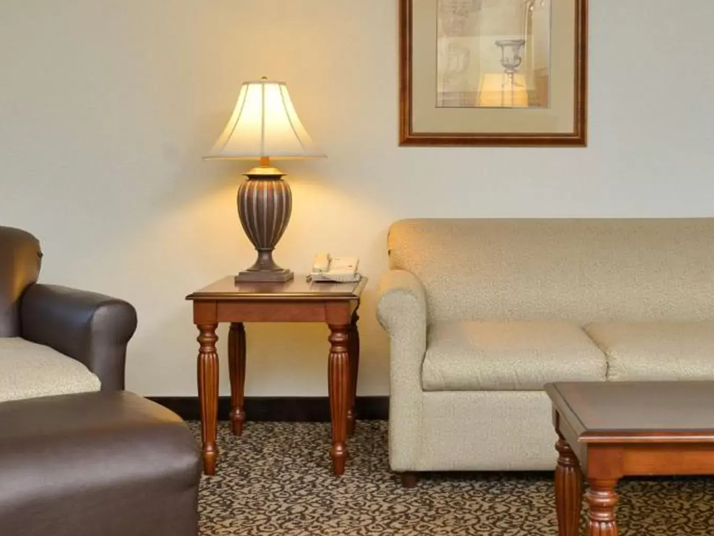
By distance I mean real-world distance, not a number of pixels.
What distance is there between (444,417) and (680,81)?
195cm

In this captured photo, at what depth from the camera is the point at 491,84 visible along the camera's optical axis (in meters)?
4.03

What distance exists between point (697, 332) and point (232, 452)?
1842 mm

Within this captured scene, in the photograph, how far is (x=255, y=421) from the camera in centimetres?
420

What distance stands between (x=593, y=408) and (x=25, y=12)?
3152 mm

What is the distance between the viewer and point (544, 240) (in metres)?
3.81

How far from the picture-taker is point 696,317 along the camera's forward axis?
12.1ft

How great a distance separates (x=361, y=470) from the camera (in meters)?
3.46

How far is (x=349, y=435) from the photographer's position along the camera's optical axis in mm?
3900

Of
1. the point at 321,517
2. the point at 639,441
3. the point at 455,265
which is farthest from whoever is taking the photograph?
the point at 455,265

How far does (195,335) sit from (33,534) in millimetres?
2133

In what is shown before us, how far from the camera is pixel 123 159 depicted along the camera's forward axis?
4164mm

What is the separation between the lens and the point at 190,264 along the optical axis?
420 cm

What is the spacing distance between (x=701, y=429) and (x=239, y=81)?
2697 mm

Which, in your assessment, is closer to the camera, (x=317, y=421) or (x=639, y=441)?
(x=639, y=441)

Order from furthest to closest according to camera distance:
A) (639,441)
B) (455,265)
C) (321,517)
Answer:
(455,265), (321,517), (639,441)

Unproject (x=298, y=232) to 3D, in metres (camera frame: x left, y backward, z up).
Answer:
(0.26, -4.16, 0.16)

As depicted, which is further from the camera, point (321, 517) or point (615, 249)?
point (615, 249)

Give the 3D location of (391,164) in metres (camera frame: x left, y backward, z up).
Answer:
(-0.16, -4.11, 0.47)

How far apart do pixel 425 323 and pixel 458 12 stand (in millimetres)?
1538

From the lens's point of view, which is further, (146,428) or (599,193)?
(599,193)

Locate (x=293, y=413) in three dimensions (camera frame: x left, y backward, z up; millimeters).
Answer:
(276, -4197, -643)

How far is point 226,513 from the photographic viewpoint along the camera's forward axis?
119 inches
